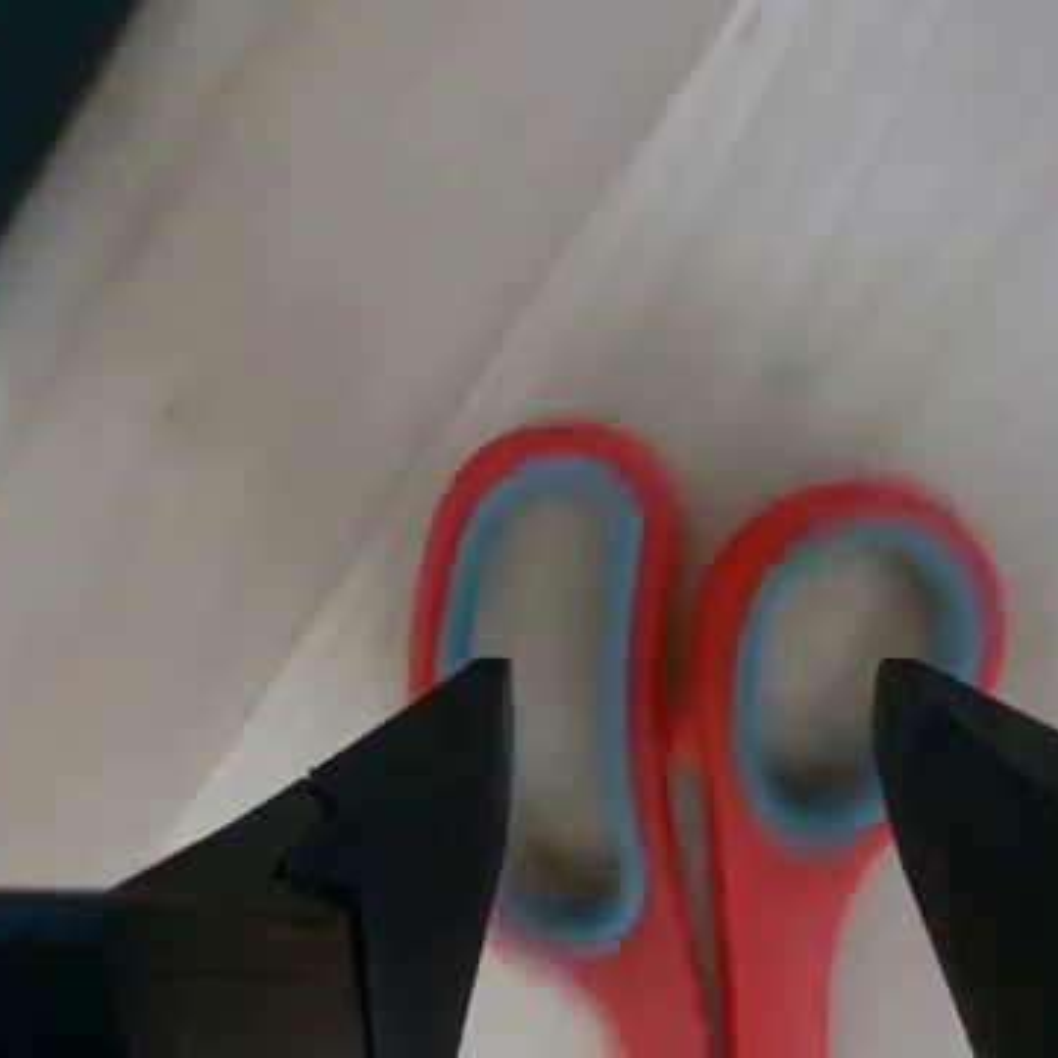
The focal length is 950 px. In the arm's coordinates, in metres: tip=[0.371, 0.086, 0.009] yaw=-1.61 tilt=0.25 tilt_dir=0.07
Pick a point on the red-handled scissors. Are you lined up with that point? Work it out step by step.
Red-handled scissors: at (706, 706)
Where the gripper would land: (663, 676)
Error right in the image ≈ 0.006 m
Error up in the image ≈ -0.004 m
Image right, in the arm's axes = (cos(yaw), sin(yaw)) = (cos(-1.61), sin(-1.61)) = (-0.039, -0.999)
Image up, in the arm's axes = (-sin(yaw), cos(yaw)) = (0.999, -0.039)
Move = error right × image right + error up × image up = 0.006 × (-0.039, -0.999) + (-0.004) × (0.999, -0.039) = (-0.004, -0.006) m
Target = tip + move = (0.371, 0.086) + (-0.004, -0.006) = (0.367, 0.080) m
Length of the move = √((-0.004)² + (-0.006)²) = 0.007 m
Lined up (within 0.02 m)? 0.007 < 0.02, so yes
